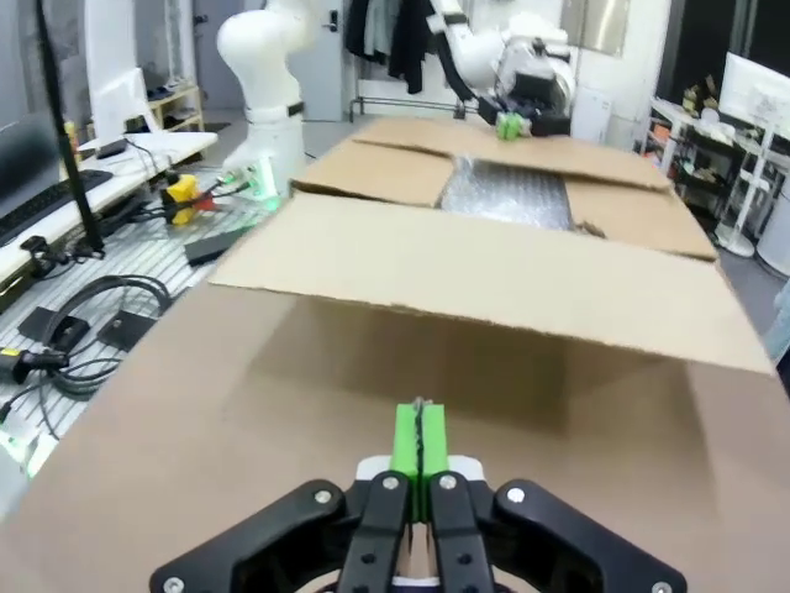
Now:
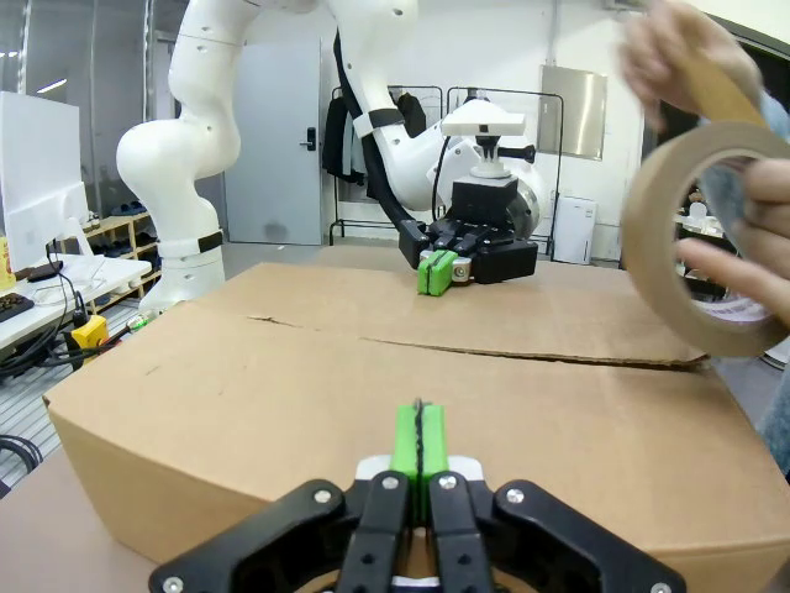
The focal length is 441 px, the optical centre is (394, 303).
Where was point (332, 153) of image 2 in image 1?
[355, 34]
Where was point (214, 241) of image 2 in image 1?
[296, 108]
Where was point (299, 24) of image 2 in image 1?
out of view
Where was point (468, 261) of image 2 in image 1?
[528, 121]
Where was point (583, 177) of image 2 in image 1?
[602, 71]
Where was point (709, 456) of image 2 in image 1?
[665, 226]
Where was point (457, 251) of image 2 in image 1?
[521, 115]
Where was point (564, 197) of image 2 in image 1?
[583, 87]
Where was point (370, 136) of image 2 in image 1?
[441, 31]
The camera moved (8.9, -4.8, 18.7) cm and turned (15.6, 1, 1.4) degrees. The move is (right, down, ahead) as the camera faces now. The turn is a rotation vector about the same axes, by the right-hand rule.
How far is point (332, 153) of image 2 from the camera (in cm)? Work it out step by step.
Same point in image 1: (355, 34)
Lens distortion: too large to triangulate
Depth: about 382.2 cm
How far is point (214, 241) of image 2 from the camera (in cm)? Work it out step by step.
Same point in image 1: (296, 108)
Lens distortion: too large to triangulate
Depth: about 69.8 cm
